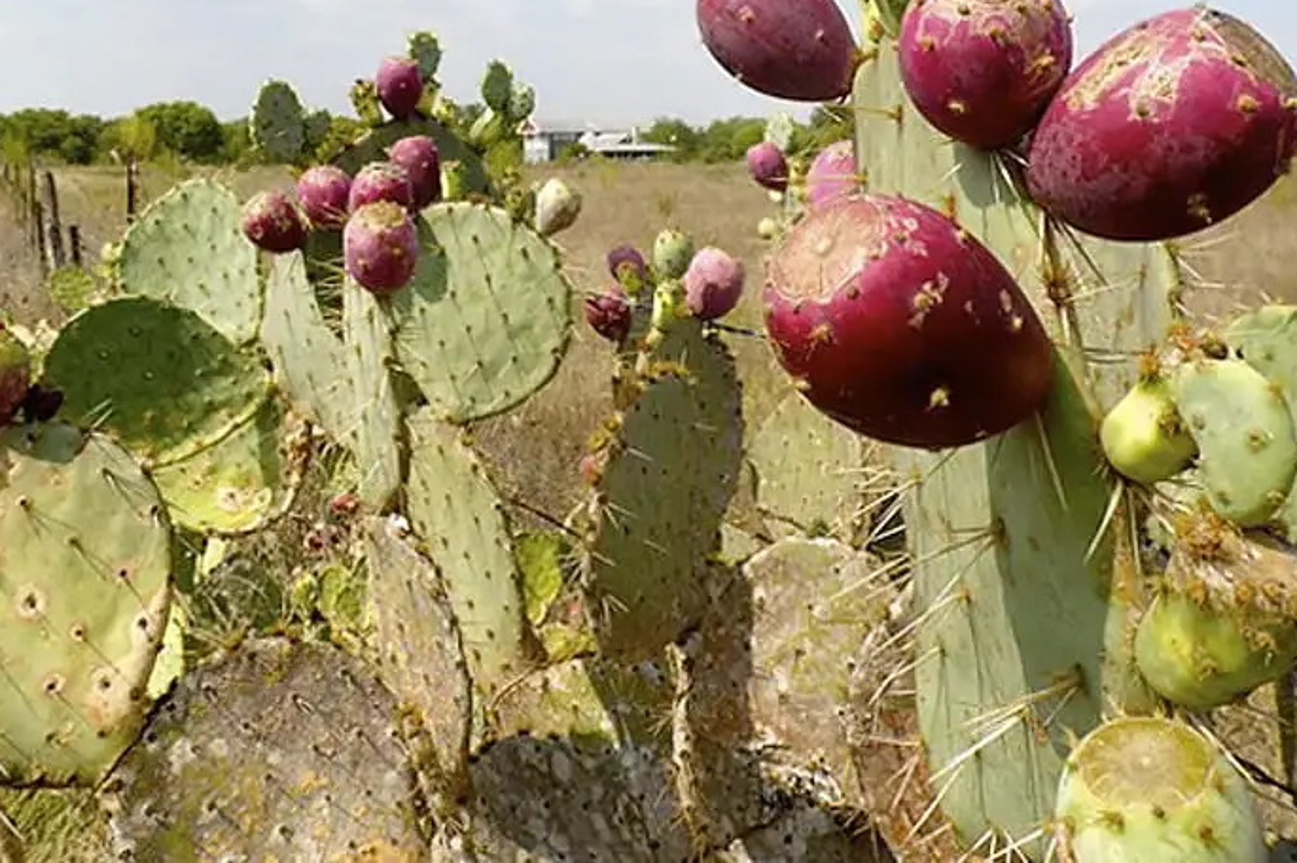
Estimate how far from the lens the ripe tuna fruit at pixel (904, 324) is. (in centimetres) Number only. 39.0
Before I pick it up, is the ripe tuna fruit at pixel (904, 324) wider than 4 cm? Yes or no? yes
